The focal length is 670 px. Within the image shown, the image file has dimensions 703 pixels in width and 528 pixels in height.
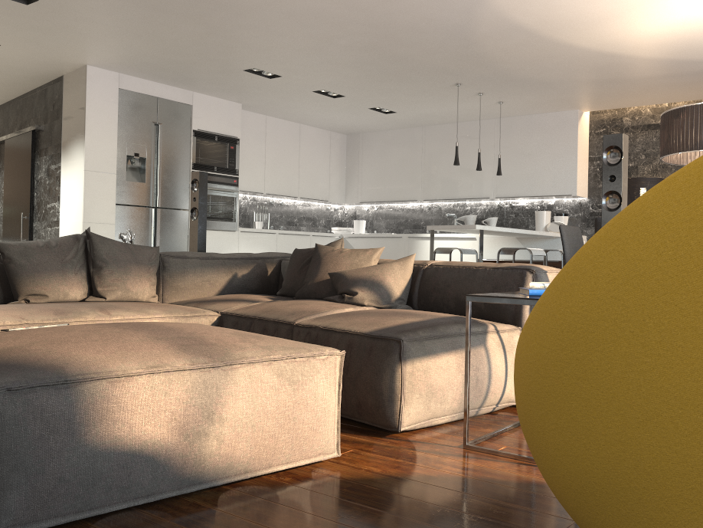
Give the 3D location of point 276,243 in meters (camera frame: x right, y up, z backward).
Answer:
(-0.95, 0.27, -8.82)

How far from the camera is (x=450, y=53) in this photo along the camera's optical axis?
5.86 metres

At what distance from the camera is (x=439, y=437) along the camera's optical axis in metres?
2.60

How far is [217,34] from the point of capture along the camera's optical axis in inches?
226

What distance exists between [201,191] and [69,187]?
2898 mm

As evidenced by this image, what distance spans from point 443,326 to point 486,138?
6.24 metres

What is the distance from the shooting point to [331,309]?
332 centimetres

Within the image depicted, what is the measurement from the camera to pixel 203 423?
1.93 m

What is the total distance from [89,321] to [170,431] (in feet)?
4.99

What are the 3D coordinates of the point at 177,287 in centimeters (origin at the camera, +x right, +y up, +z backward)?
(-104, -14, -422)

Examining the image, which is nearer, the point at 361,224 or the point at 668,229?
the point at 668,229

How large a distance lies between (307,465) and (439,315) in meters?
1.00

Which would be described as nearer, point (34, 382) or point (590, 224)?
point (34, 382)

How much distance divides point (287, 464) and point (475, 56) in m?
4.68

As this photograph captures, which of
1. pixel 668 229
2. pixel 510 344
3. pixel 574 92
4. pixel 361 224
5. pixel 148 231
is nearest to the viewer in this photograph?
pixel 668 229

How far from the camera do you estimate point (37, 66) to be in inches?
279

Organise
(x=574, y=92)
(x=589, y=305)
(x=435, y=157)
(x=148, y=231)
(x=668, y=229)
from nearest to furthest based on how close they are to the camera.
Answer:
(x=668, y=229) → (x=589, y=305) → (x=574, y=92) → (x=148, y=231) → (x=435, y=157)

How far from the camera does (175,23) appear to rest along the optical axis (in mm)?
5507

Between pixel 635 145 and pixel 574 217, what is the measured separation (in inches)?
44.1

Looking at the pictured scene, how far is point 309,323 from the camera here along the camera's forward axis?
3065mm

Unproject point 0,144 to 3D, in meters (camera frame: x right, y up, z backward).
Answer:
(-4.40, 1.51, -9.08)

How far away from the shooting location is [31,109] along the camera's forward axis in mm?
8174
